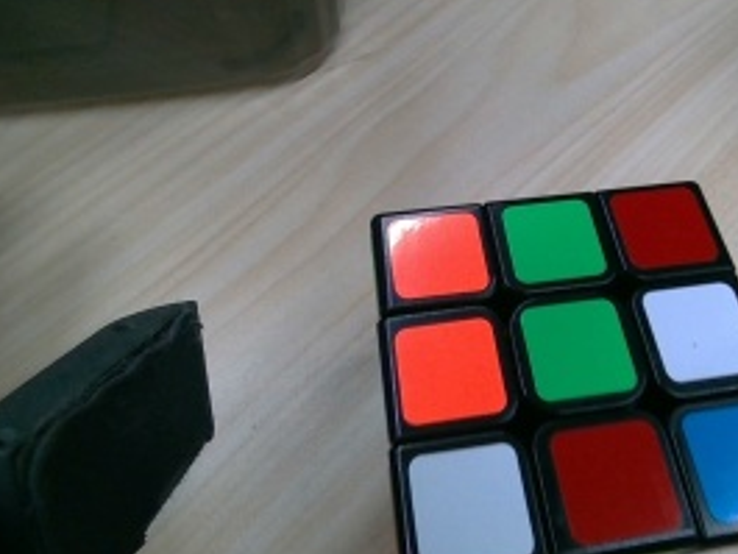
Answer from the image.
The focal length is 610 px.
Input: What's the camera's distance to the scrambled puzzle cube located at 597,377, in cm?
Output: about 8.2 cm
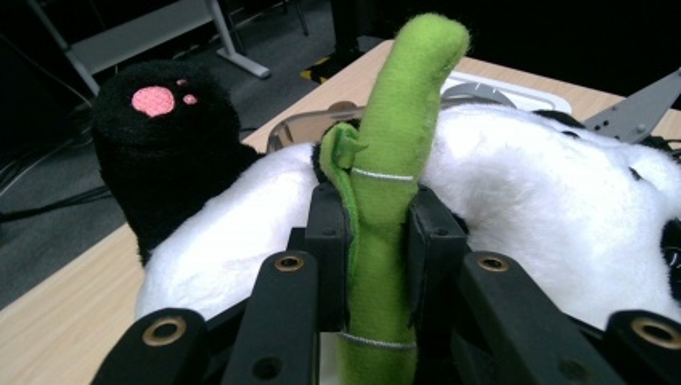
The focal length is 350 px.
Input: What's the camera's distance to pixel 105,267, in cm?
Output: about 42.9 cm
